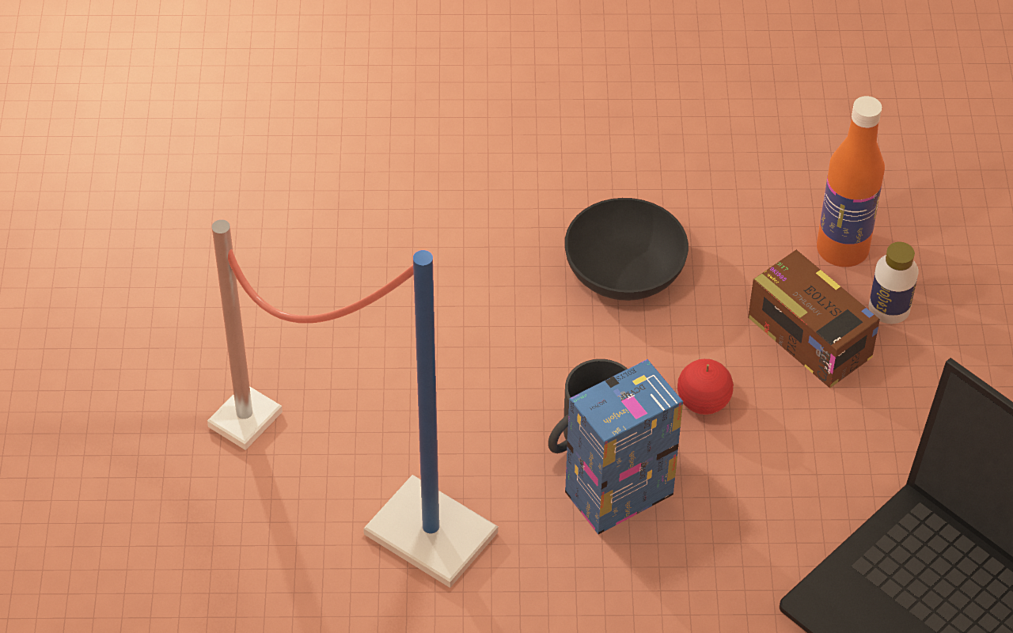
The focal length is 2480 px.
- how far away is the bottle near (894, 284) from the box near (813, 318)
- 0.10 m
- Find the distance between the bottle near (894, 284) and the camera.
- 2.69 m
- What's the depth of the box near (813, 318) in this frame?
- 2.66 m
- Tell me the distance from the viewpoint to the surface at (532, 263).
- 2.80 m
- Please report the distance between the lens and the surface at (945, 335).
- 2.74 m
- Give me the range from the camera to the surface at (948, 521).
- 2.57 m
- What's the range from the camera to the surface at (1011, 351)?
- 2.72 m
